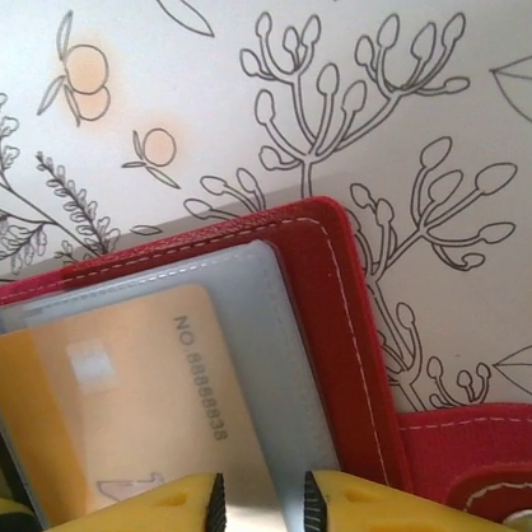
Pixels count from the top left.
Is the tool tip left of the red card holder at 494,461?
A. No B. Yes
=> B. Yes
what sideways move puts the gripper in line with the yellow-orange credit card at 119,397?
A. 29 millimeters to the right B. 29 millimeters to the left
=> B. 29 millimeters to the left
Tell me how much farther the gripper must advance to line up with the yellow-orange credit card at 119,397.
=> 11 millimeters.
